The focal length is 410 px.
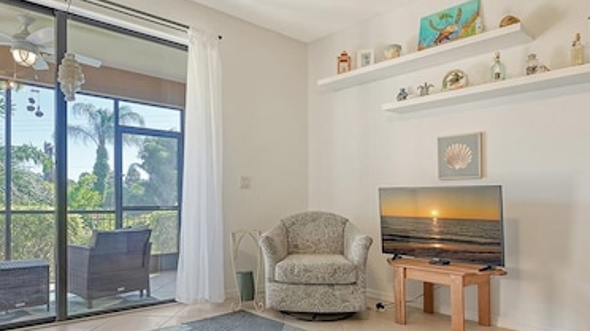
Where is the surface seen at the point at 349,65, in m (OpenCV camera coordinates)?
(0.54, -0.97, 4.20)

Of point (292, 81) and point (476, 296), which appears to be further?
point (292, 81)

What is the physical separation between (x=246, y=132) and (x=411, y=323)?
7.61 feet

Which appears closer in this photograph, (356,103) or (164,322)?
(164,322)

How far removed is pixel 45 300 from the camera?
3022mm

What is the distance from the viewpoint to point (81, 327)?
2.87 m

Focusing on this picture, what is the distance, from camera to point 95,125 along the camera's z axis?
333 cm

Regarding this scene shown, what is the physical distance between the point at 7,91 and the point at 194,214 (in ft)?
5.52

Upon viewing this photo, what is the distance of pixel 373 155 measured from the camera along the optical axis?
4013 mm

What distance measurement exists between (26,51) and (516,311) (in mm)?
4149

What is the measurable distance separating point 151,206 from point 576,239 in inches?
130

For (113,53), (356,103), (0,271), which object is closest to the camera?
(0,271)

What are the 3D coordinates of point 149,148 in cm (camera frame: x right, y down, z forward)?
(-129, -14, 363)

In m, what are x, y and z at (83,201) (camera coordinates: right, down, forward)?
(-1.69, 0.30, 3.19)

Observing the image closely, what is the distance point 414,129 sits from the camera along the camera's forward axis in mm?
3721

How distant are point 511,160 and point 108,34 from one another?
11.1 ft

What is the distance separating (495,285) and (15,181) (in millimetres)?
3765

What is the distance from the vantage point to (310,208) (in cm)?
450

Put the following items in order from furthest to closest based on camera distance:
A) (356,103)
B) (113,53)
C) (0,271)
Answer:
(356,103) → (113,53) → (0,271)

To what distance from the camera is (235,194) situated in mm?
3954

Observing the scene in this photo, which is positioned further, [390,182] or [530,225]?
[390,182]

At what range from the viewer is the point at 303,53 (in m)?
4.69

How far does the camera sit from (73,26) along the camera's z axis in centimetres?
330
